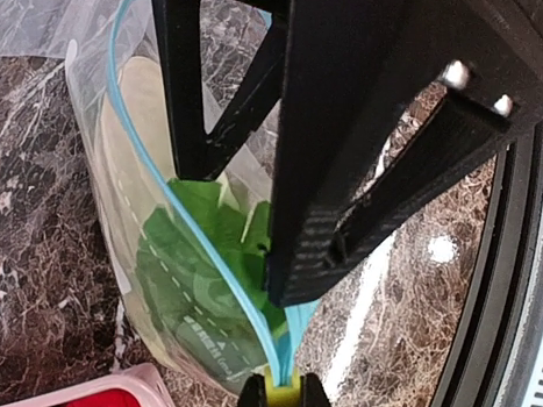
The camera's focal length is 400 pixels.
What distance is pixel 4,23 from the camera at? Pixel 4,23 sits 26 centimetres from the camera.
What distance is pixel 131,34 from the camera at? Pixel 131,34 sits 27 centimetres from the camera.
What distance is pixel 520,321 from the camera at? Pixel 520,321 sits 26 centimetres from the camera.
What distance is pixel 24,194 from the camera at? Pixel 24,194 sits 24 centimetres from the camera.
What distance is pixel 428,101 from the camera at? Pixel 428,101 sits 29 centimetres from the camera.
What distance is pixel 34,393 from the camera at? Pixel 34,393 sits 21 centimetres from the camera.
